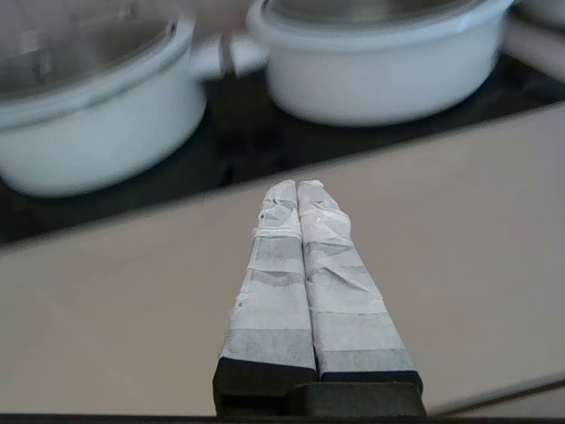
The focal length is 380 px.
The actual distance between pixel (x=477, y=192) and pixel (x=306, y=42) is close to 24 cm.
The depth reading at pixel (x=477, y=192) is 39 cm.
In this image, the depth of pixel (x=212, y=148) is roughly 51 cm.
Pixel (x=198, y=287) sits 36 cm from the camera.
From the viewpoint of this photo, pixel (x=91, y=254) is 41 cm away.
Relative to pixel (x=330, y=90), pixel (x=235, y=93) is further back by 14 cm.
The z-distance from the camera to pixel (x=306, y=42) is 43 cm.
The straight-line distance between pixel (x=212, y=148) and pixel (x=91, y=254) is 20 cm.
